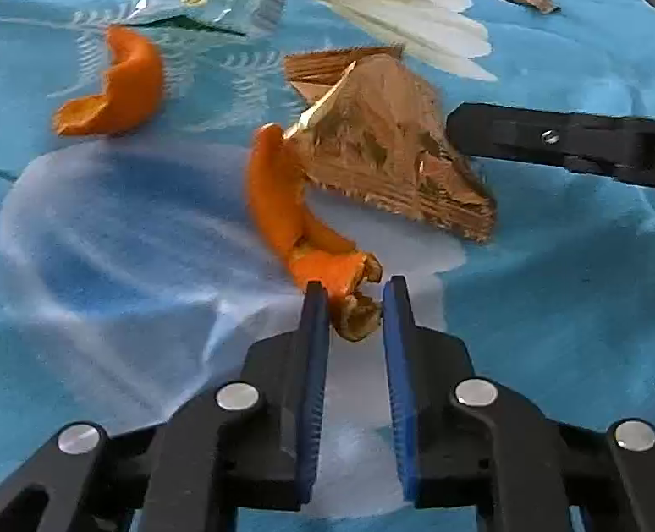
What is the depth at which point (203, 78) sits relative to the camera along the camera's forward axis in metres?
0.187

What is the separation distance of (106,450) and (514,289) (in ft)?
0.469

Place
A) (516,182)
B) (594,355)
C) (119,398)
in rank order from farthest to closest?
1. (516,182)
2. (594,355)
3. (119,398)

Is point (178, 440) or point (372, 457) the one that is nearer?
point (178, 440)

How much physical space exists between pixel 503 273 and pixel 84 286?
5.26 inches

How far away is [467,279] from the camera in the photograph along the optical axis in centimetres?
16.9

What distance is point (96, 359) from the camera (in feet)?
0.386

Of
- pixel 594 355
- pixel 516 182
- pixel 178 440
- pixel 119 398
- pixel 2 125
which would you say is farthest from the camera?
pixel 516 182

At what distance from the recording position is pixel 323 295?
0.118m

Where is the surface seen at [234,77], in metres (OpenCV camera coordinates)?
(-0.037, -0.073, 0.193)

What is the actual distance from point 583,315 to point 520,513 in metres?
0.141

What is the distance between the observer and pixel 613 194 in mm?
227

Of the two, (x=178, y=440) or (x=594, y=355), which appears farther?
(x=594, y=355)

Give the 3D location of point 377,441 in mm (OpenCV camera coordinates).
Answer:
(12, 46, 128)

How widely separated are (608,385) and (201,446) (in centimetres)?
14.9

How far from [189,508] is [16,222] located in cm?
10.8

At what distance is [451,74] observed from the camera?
0.825 ft

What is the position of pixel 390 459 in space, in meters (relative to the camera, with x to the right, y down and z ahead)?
(0.015, 0.050, 0.126)

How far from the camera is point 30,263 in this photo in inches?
4.95

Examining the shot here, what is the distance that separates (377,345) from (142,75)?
113mm

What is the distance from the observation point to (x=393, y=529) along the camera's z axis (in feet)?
0.381

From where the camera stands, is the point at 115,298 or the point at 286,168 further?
the point at 286,168

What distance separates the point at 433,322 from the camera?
157mm
